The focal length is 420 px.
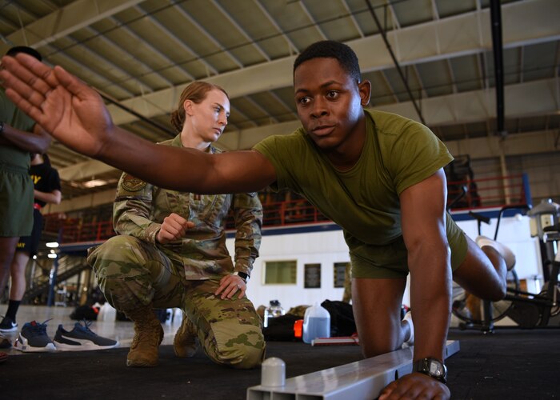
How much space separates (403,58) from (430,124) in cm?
301

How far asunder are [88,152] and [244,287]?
3.40 feet

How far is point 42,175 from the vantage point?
3.37 meters

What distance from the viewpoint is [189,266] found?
1701 millimetres

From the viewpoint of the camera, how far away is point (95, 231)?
16.5 metres

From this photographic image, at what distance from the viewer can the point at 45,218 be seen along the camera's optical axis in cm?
1448

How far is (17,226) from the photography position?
193 cm

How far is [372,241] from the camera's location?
1.59 metres

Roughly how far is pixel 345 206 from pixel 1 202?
157cm

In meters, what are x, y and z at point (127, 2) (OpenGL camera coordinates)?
(-2.14, 2.77, -5.93)

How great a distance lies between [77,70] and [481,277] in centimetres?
924

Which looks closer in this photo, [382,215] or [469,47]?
[382,215]

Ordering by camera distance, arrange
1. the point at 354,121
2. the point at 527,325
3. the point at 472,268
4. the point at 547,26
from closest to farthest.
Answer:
the point at 354,121
the point at 472,268
the point at 527,325
the point at 547,26

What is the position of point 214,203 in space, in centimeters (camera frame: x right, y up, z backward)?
(-29, -2, -186)

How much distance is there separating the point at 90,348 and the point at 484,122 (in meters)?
11.7

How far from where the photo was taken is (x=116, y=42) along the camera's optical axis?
786 centimetres

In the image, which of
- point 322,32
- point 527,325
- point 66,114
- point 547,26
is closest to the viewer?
point 66,114

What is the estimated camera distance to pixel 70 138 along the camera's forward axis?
864 millimetres

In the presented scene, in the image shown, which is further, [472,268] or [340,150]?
[472,268]

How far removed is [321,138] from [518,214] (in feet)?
24.5

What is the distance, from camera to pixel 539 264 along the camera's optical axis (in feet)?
23.2

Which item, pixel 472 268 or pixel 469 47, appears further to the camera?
pixel 469 47

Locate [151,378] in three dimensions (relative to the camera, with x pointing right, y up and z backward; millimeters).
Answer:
(-380, -529, -1247)
